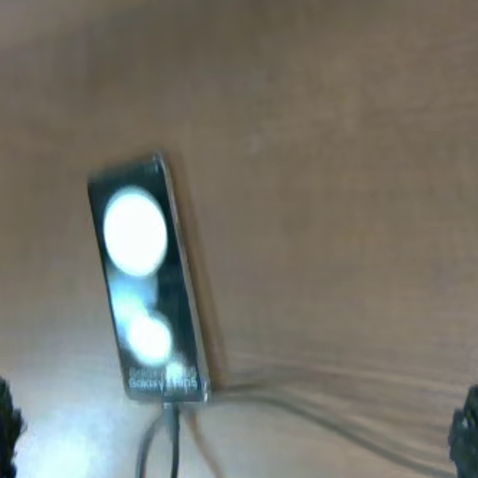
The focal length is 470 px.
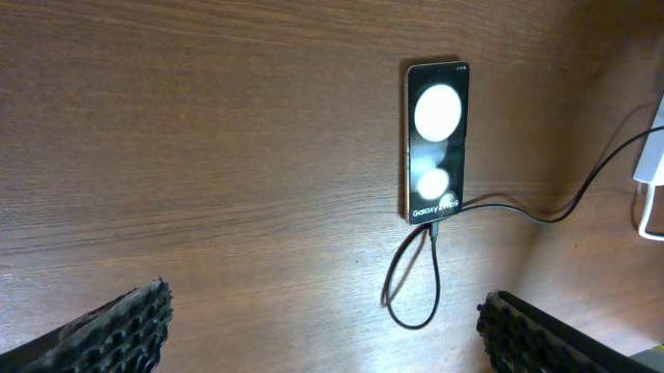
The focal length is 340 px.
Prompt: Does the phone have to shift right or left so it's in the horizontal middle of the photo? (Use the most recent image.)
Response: left

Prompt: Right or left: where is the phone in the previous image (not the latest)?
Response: left

